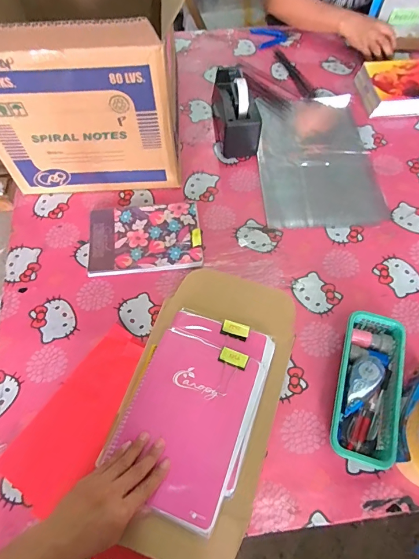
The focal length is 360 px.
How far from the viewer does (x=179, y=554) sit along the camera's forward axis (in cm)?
39.7

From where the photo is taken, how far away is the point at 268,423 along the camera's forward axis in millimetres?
480

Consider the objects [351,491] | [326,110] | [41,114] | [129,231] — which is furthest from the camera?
[326,110]

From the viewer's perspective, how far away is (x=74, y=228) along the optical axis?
29.27 inches

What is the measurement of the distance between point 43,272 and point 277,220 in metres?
0.48

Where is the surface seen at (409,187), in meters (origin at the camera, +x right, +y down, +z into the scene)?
(0.439, -0.202, 0.805)

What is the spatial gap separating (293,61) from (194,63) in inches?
11.13

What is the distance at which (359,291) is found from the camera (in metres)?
0.67

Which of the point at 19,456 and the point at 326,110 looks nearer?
the point at 19,456

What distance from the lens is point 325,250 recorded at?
28.12 inches

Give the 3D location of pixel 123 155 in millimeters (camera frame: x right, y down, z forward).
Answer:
(-166, -237, 695)

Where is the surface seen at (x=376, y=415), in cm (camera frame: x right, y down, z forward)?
(24.9, 20.4, 53.0)

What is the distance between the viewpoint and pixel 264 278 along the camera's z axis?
2.231 ft

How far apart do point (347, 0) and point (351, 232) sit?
0.87 metres

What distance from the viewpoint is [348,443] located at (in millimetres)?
514

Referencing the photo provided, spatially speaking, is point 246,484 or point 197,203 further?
point 197,203

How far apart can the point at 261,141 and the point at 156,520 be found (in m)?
0.79

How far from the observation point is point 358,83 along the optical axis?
964 mm

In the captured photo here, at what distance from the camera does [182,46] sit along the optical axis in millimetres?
1078

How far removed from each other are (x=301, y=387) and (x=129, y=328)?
0.31 m

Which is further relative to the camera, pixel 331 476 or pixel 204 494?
pixel 331 476

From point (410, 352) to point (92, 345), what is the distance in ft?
1.81

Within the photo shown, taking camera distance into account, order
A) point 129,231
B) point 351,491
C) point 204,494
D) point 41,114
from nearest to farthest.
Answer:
point 204,494 → point 351,491 → point 41,114 → point 129,231
